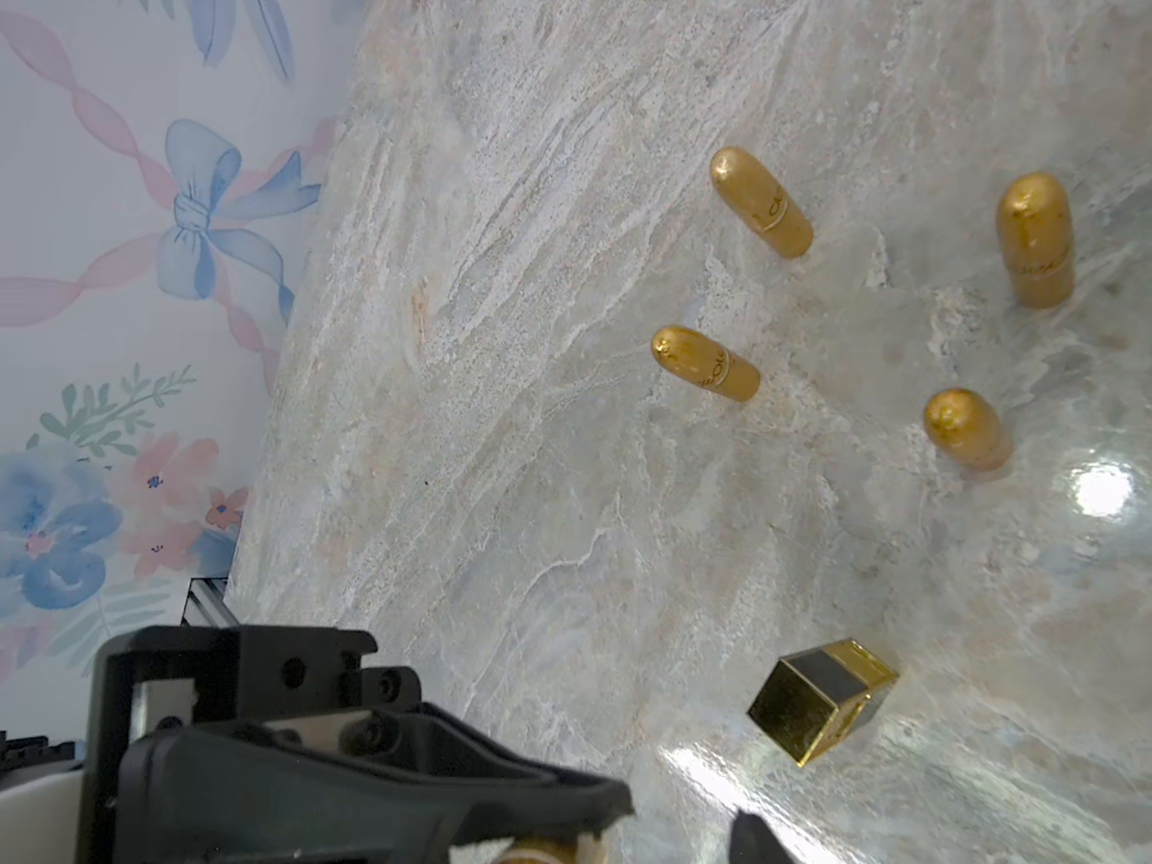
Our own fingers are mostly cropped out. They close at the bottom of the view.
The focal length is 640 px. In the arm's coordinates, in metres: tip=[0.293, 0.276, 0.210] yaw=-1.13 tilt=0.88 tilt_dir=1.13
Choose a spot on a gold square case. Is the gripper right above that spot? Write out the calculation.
Gold square case: pixel (822, 698)
Going straight down, the gripper lands at: (601, 845)
Offset right in the image ≈ -0.008 m (as if seen from straight overhead; perspective puts the point's pixel right of the landing spot)
Offset up in the image ≈ 0.006 m
Image right, in the arm's axes = (cos(yaw), sin(yaw)) = (cos(-1.13), sin(-1.13)) = (0.427, -0.904)
Image up, in the arm's axes = (-sin(yaw), cos(yaw)) = (0.904, 0.427)
Move = offset right · image right + offset up · image up = -0.008 · (0.427, -0.904) + 0.006 · (0.904, 0.427) = (0.002, 0.010) m
Goal = tip + move = (0.293, 0.276) + (0.002, 0.010) = (0.295, 0.286) m
Distance to move = √(0.002² + 0.010²) = 0.010 m
Lined up (within 0.02 m)? 0.010 < 0.02, so yes
